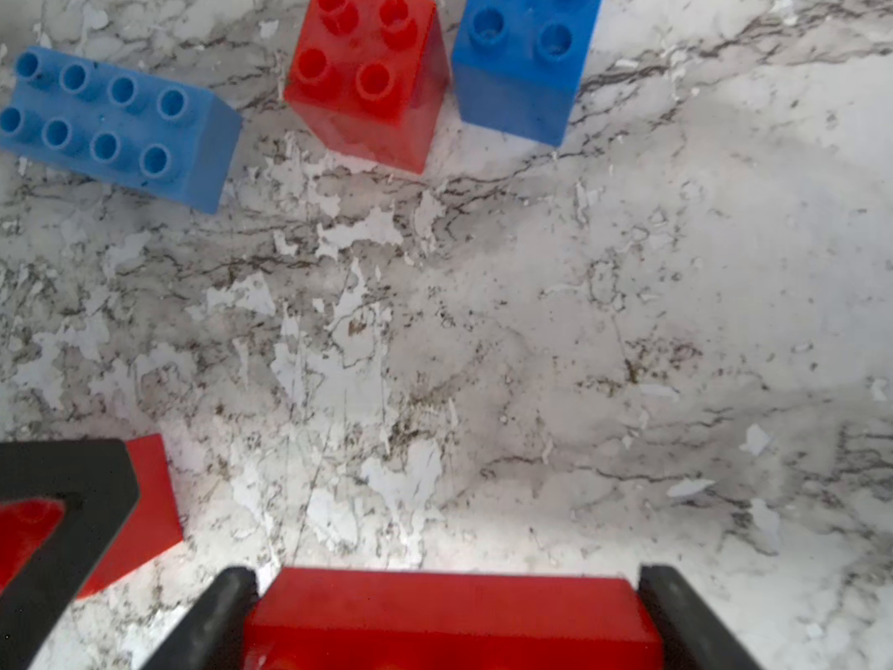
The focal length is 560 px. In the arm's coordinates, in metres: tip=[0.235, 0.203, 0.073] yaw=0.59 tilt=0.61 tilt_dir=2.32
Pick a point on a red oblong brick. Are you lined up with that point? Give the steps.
Red oblong brick: at (452, 662)
Where the gripper would land if lowered straight down: (437, 607)
Gap right in the image ≈ 0.005 m
Gap up in the image ≈ 0.005 m (measured in the arm's xy plane; from this camera angle, the point appears below the landing spot)
Image right, in the arm's axes = (cos(yaw), sin(yaw)) = (cos(0.59), sin(0.59)) = (0.831, 0.556)
Image up, in the arm's axes = (-sin(yaw), cos(yaw)) = (-0.556, 0.831)
Move = gap right × image right + gap up × image up = 0.005 × (0.831, 0.556) + 0.005 × (-0.556, 0.831) = (0.001, 0.007) m
Goal = tip + move = (0.235, 0.203) + (0.001, 0.007) = (0.236, 0.210) m
Length of the move = √(0.001² + 0.007²) = 0.007 m
Lined up (within 0.02 m)? 0.007 < 0.02, so yes
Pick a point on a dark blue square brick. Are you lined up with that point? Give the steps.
Dark blue square brick: at (531, 34)
Where the gripper would land if lowered straight down: (437, 607)
Gap right in the image ≈ 0.019 m
Gap up in the image ≈ 0.113 m
Image right, in the arm's axes = (cos(yaw), sin(yaw)) = (cos(0.59), sin(0.59)) = (0.831, 0.556)
Image up, in the arm's axes = (-sin(yaw), cos(yaw)) = (-0.556, 0.831)
Move = gap right × image right + gap up × image up = 0.019 × (0.831, 0.556) + 0.113 × (-0.556, 0.831) = (-0.047, 0.104) m
Goal = tip + move = (0.235, 0.203) + (-0.047, 0.104) = (0.188, 0.307) m
Length of the move = √((-0.047)² + 0.104²) = 0.114 m
Lined up (within 0.02 m)? 0.114 ≥ 0.02, so no
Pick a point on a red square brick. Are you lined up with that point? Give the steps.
Red square brick: at (365, 67)
Where the gripper would land if lowered straight down: (437, 607)
Gap right in the image ≈ -0.021 m
Gap up in the image ≈ 0.104 m
Image right, in the arm's axes = (cos(yaw), sin(yaw)) = (cos(0.59), sin(0.59)) = (0.831, 0.556)
Image up, in the arm's axes = (-sin(yaw), cos(yaw)) = (-0.556, 0.831)
Move = gap right × image right + gap up × image up = -0.021 × (0.831, 0.556) + 0.104 × (-0.556, 0.831) = (-0.075, 0.075) m
Goal = tip + move = (0.235, 0.203) + (-0.075, 0.075) = (0.160, 0.278) m
Length of the move = √((-0.075)² + 0.075²) = 0.106 m
Lined up (within 0.02 m)? 0.106 ≥ 0.02, so no
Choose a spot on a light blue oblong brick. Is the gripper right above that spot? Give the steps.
Light blue oblong brick: at (115, 130)
Where the gripper would land if lowered straight down: (437, 607)
Gap right in the image ≈ -0.102 m
Gap up in the image ≈ 0.102 m
Image right, in the arm's axes = (cos(yaw), sin(yaw)) = (cos(0.59), sin(0.59)) = (0.831, 0.556)
Image up, in the arm's axes = (-sin(yaw), cos(yaw)) = (-0.556, 0.831)
Move = gap right × image right + gap up × image up = -0.102 × (0.831, 0.556) + 0.102 × (-0.556, 0.831) = (-0.141, 0.028) m
Goal = tip + move = (0.235, 0.203) + (-0.141, 0.028) = (0.094, 0.231) m
Length of the move = √((-0.141)² + 0.028²) = 0.144 m
Lined up (within 0.02 m)? 0.144 ≥ 0.02, so no
